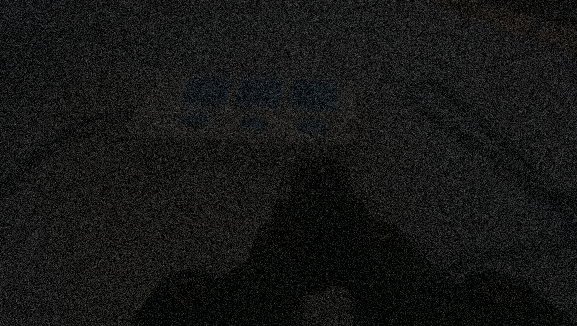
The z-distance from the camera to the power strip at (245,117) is 21.5 cm.
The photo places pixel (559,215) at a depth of 19.7 cm.
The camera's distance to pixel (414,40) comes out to 31.6 cm.
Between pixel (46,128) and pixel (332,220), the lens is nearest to pixel (332,220).
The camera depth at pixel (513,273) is 17.7 cm.
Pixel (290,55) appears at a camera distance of 30.5 cm.
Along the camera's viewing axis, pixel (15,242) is 19.4 cm out.
